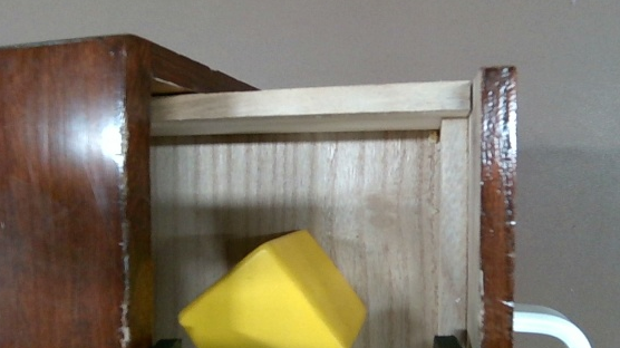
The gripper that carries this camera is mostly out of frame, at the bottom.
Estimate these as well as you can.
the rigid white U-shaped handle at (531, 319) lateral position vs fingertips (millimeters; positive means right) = 80
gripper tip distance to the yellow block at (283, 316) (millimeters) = 20
